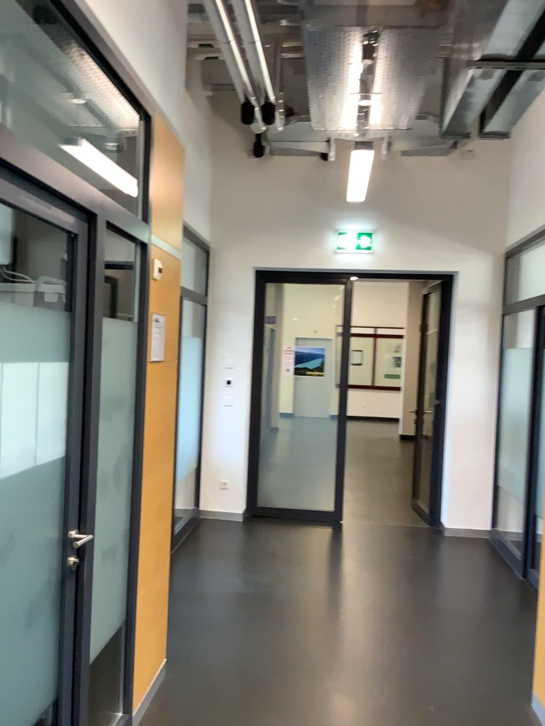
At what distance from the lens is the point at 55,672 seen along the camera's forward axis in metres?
2.21

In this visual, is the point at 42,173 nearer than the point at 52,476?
Yes

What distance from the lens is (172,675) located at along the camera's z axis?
3456 millimetres

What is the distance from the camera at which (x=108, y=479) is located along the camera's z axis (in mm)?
2667

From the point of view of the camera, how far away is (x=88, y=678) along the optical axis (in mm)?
2635

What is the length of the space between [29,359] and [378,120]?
365cm

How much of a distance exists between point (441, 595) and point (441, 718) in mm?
1648

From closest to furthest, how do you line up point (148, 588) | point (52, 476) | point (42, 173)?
point (42, 173)
point (52, 476)
point (148, 588)

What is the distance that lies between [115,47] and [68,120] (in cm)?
116

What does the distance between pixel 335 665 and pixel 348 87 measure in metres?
3.22

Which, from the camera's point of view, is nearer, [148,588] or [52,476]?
[52,476]

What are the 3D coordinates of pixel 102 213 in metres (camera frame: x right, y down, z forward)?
(-0.56, -0.49, 2.33)

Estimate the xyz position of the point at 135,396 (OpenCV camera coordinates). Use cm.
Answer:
(-55, 13, 282)

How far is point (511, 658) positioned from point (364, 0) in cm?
336

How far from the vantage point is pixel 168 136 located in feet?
10.3

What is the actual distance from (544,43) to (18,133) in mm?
2386

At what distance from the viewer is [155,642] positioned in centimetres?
314

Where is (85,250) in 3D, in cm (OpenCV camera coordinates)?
(-59, -36, 225)

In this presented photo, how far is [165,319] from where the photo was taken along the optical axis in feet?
10.3

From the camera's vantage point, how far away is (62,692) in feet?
7.34

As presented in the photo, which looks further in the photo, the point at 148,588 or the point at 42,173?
the point at 148,588

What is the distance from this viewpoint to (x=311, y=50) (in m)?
3.76

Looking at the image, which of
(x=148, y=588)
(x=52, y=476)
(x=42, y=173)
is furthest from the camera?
(x=148, y=588)
